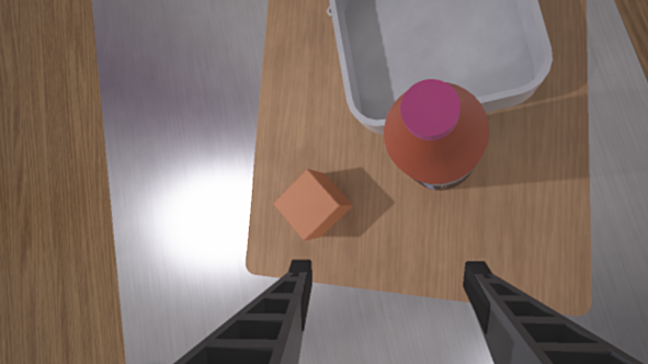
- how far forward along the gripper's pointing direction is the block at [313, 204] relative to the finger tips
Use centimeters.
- around 20.0 centimeters
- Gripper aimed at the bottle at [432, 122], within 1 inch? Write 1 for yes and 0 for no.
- 0
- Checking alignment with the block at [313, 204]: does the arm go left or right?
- left
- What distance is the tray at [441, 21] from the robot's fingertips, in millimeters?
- around 328 millimeters
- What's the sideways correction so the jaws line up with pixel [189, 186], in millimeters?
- left: 227 millimeters
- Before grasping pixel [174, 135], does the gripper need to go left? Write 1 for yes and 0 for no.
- 1
